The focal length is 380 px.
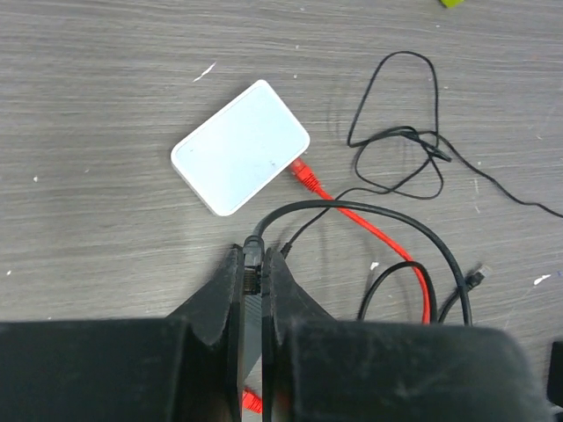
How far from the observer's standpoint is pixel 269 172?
31.2 centimetres

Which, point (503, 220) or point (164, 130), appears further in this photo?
point (503, 220)

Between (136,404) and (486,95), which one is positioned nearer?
(136,404)

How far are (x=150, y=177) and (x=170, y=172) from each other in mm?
16

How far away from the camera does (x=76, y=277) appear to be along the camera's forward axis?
286 mm

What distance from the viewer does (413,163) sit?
1.306 feet

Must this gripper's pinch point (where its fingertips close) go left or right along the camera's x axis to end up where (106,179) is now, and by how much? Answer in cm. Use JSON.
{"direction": "left", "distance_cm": 12.7}

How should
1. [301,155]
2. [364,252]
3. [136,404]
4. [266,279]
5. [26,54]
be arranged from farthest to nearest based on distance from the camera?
[364,252], [301,155], [26,54], [266,279], [136,404]

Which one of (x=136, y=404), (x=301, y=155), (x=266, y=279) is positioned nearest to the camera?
(x=136, y=404)

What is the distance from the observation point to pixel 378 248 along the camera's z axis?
0.38 meters

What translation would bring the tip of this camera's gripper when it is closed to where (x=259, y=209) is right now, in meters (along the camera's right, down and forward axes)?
(-0.008, -0.020, 0.190)

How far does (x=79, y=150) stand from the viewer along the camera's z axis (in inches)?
11.25

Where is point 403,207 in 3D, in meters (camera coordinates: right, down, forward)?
(0.123, -0.003, 0.394)

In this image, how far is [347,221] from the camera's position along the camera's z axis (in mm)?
371

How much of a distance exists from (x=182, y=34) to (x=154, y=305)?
0.745 feet

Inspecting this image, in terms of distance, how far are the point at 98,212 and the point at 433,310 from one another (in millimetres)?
331

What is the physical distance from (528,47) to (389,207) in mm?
263

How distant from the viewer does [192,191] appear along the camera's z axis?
1.041 feet

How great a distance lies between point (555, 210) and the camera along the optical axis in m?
0.47

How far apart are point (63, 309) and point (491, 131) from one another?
460 millimetres

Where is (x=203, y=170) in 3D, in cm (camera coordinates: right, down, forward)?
(-6.1, -3.1, 29.4)

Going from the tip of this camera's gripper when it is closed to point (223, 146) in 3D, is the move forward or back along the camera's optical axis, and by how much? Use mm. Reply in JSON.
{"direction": "forward", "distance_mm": 151}

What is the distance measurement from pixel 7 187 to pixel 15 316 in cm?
9.7

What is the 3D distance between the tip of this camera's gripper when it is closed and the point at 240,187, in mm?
161

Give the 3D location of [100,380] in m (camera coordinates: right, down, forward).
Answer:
(-0.015, 0.014, 0.030)

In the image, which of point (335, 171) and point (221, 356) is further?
point (335, 171)

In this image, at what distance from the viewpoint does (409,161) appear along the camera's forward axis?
15.59 inches
